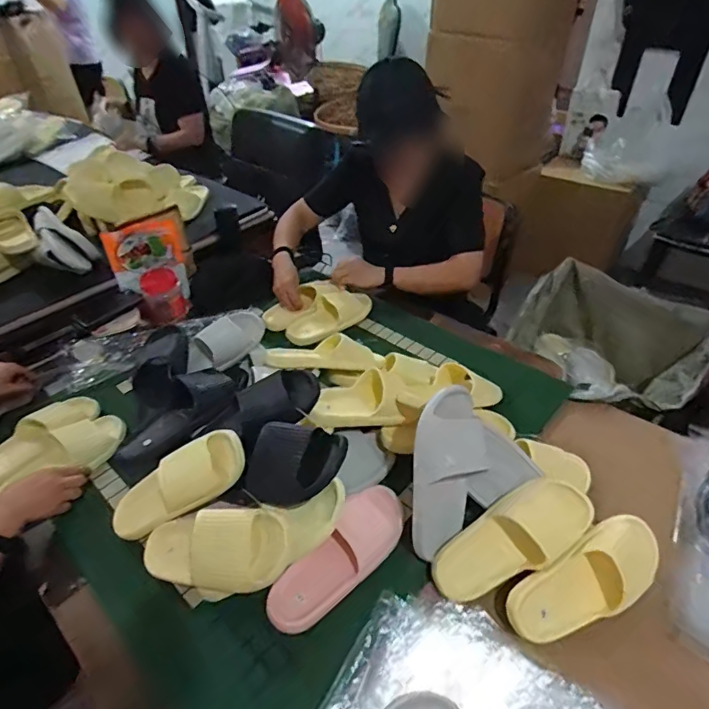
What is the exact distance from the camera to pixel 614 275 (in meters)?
2.188

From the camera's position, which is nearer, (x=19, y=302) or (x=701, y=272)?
(x=19, y=302)

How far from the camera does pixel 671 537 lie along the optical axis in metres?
0.717

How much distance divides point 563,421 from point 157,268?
0.984 metres

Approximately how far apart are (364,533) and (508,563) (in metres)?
0.207

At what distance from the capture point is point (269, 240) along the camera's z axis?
4.494 feet

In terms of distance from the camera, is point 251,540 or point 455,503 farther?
point 455,503

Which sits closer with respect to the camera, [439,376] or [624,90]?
[439,376]

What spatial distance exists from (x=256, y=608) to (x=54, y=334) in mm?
791

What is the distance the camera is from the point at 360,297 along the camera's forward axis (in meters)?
1.188

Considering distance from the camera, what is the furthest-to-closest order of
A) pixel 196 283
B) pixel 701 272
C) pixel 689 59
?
pixel 701 272 > pixel 689 59 > pixel 196 283

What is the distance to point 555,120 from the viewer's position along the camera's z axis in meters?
2.314

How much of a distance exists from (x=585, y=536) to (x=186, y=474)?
0.596 meters

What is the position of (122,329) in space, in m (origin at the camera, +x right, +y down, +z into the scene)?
(-0.538, -0.058, 1.100)

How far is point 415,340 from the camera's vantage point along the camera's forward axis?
1.107 meters

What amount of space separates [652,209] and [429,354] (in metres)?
1.559

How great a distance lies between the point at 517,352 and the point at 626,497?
0.386 metres

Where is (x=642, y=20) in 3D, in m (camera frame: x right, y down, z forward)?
(1.054, -1.223, 1.733)

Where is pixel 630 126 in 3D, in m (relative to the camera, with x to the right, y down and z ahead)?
(1.110, -0.913, 1.900)

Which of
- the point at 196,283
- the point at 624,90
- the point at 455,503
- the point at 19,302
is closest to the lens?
the point at 455,503

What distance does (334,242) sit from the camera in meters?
2.598

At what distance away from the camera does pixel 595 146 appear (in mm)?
1959

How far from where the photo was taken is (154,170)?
4.539ft
